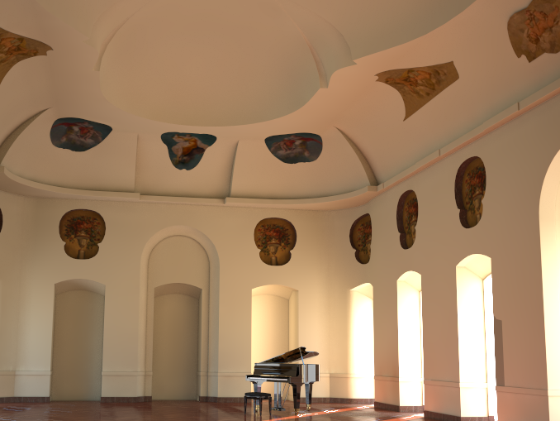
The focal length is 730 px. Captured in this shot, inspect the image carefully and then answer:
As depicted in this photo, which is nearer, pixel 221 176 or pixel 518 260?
pixel 518 260

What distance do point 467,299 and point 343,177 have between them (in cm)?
584

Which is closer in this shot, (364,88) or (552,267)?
(552,267)

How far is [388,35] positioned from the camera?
538 inches

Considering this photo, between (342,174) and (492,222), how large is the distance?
6.46 meters

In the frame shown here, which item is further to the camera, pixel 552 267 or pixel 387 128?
pixel 387 128

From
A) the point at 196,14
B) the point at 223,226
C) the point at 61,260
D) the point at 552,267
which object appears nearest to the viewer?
the point at 552,267

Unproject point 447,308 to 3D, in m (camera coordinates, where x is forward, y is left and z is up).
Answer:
(14.94, -3.35, -1.98)

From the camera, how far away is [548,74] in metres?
11.9

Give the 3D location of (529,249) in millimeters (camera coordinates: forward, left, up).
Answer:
(12273, -4067, -643)

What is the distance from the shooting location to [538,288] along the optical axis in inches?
471

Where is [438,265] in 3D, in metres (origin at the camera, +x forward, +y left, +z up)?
(15.41, -3.28, -1.14)

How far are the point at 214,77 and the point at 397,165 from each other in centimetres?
483

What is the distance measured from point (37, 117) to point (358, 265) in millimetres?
9182

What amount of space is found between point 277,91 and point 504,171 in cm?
610

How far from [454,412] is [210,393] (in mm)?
7344

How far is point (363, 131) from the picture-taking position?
17810mm

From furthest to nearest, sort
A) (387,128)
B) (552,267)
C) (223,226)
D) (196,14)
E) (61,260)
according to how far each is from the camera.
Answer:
(223,226), (61,260), (387,128), (196,14), (552,267)

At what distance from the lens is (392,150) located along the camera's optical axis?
17.4 meters

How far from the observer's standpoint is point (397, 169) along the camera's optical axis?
17634mm

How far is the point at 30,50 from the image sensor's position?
13.3 meters

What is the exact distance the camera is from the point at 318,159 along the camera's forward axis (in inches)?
770

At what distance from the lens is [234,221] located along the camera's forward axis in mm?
20178
